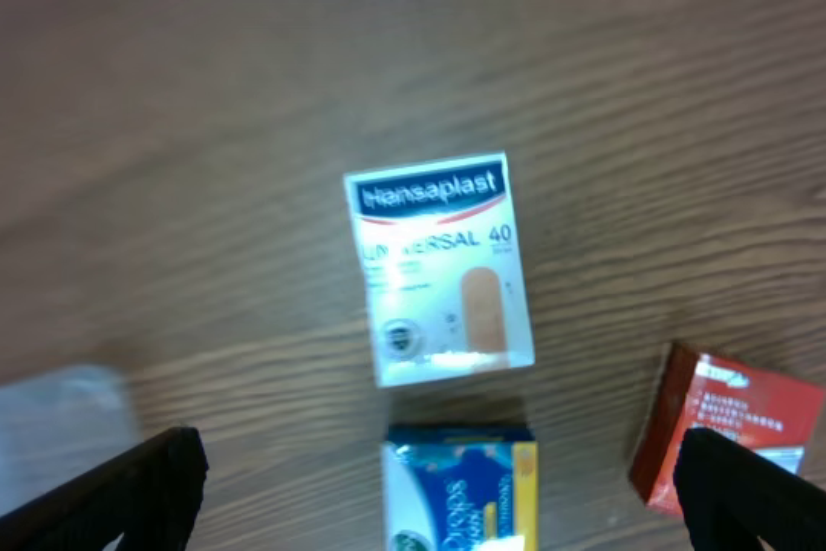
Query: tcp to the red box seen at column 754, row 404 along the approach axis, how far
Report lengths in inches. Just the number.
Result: 5.2
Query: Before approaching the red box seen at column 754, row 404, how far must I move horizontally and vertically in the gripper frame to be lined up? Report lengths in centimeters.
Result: right 16.5 and down 9.5
